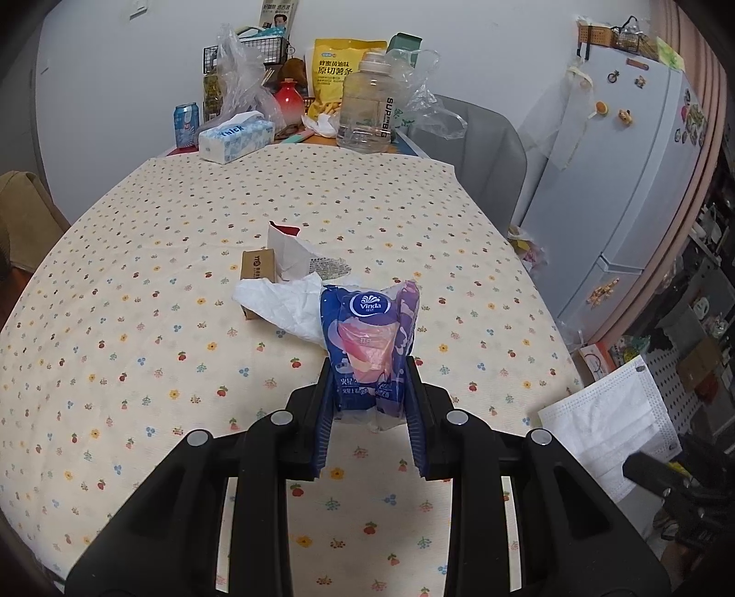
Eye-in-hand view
Tell me the distance from the viewpoint to the blue can at (186,124). (Unit: meters) Round it. Number only.
=> 0.47
Range to the torn white paper packet at (294,253)? (Unit: meters) Round it. Number only.
=> 0.22
Can you measure the torn white paper packet at (294,253) to the point at (399,211)? (Unit: meters) Round it. Number only.
=> 0.20
What's the depth to the tissue box at (237,138)? (Unit: meters) Round it. Number only.
=> 0.42
Give me the depth of the flowered tablecloth at (138,322). (Unit: meters) Round it. Number only.
=> 0.18
Checking: how far is the point at (436,530) from my camera right now? (Unit: meters) Round it. Number only.
=> 0.12
Check: the crumpled white tissue at (280,301) nearer than 0.08 meters to camera? True or false?
=> False
I need to know which of the point at (399,211) and the point at (599,363) is farther from the camera.
=> point at (599,363)
